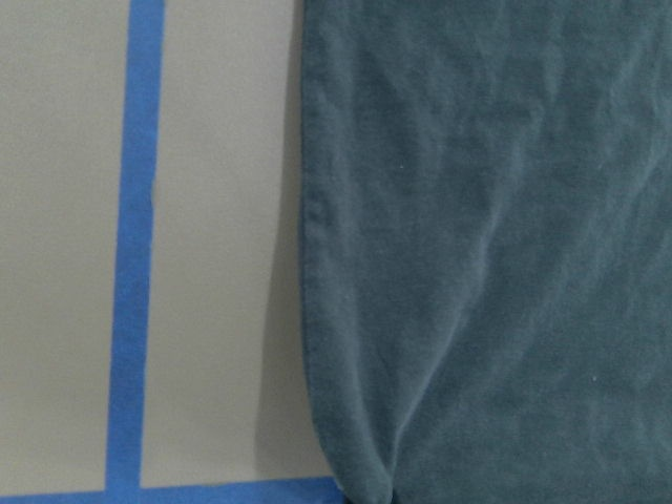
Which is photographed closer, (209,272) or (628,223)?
(209,272)

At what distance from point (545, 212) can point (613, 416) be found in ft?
0.273

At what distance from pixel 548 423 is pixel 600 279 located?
5.7 centimetres

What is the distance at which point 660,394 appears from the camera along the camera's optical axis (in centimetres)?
19.1

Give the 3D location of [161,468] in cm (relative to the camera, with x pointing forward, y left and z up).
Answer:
(14.7, 5.3, -6.4)

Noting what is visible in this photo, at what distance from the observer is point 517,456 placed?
175mm

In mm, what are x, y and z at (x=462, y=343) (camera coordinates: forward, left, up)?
(169, -44, -31)

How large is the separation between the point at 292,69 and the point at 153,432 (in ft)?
0.389

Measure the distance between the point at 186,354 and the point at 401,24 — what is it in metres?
0.126

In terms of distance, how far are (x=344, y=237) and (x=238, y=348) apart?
0.048m

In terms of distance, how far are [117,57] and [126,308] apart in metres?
0.073

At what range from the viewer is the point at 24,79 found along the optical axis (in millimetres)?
135

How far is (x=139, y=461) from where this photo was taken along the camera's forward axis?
0.145 meters

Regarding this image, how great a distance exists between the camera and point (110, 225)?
0.142 meters

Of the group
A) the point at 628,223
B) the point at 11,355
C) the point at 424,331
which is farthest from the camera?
the point at 628,223

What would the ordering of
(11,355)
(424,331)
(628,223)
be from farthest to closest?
(628,223) → (424,331) → (11,355)

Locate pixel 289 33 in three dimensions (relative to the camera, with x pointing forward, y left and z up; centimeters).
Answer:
(15.2, 1.5, 6.9)

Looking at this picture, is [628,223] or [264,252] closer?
[264,252]

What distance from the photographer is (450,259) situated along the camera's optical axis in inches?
6.49

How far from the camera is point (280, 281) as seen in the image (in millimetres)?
154

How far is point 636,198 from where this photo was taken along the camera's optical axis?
0.607ft

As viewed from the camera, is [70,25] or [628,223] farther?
[628,223]

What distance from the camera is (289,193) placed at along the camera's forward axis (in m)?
0.154
